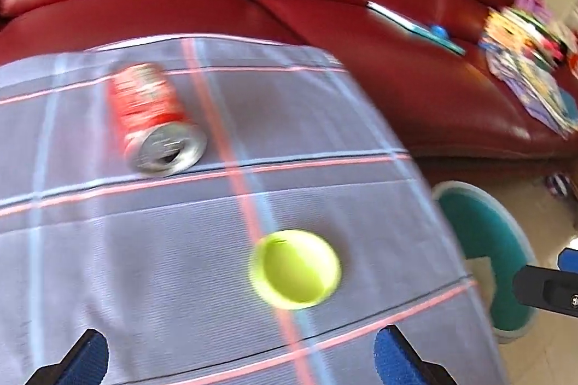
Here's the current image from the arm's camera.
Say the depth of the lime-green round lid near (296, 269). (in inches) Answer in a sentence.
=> The lime-green round lid near (296, 269) lies at roughly 9.1 inches from the camera.
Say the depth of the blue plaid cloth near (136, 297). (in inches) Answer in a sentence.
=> The blue plaid cloth near (136, 297) lies at roughly 8.1 inches from the camera.
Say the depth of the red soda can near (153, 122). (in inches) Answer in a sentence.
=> The red soda can near (153, 122) lies at roughly 8.7 inches from the camera.
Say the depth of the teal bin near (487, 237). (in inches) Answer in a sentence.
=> The teal bin near (487, 237) lies at roughly 17.1 inches from the camera.
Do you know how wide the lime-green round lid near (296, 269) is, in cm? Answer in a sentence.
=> The real width of the lime-green round lid near (296, 269) is roughly 6.4 centimeters.
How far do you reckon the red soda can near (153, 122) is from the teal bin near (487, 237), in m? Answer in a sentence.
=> The distance from the red soda can near (153, 122) to the teal bin near (487, 237) is 0.508 meters.
